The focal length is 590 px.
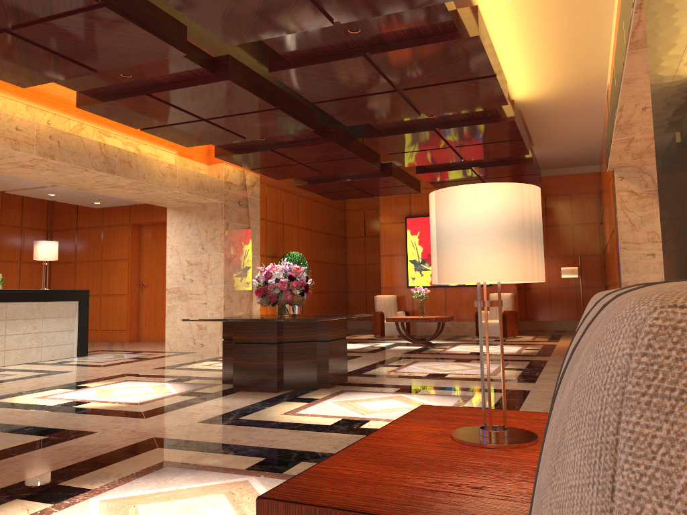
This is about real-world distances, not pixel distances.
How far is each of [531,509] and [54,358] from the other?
35.0 ft

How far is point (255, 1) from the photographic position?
184 inches

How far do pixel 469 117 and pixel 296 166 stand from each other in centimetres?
360

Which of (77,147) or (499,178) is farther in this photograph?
(499,178)

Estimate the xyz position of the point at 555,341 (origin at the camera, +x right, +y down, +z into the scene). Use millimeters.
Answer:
(4156, 2120, 11672)

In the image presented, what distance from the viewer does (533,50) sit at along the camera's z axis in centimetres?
793

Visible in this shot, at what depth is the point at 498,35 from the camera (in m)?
7.44

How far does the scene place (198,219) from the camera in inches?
443

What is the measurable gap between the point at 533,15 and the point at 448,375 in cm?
435

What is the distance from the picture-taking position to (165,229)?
13.6 metres

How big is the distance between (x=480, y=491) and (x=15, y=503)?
2.53 meters

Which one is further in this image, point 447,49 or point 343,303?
point 343,303

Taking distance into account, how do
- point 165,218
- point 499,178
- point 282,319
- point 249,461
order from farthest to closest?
point 165,218, point 499,178, point 282,319, point 249,461

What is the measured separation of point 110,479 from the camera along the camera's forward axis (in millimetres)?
3193

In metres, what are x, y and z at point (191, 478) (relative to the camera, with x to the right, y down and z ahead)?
(-0.82, 1.31, 3.19)

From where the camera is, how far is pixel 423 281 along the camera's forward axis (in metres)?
14.3

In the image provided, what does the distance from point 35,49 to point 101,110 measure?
1824 millimetres

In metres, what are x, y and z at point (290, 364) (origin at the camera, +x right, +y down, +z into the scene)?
(-0.55, 1.36, 6.18)

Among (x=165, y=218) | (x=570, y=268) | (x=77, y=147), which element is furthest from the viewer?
(x=165, y=218)

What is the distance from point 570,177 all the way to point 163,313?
10639 mm

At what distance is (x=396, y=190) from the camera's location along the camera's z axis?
13.3 meters

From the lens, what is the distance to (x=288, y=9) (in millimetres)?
4825

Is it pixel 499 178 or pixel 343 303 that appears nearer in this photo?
pixel 499 178
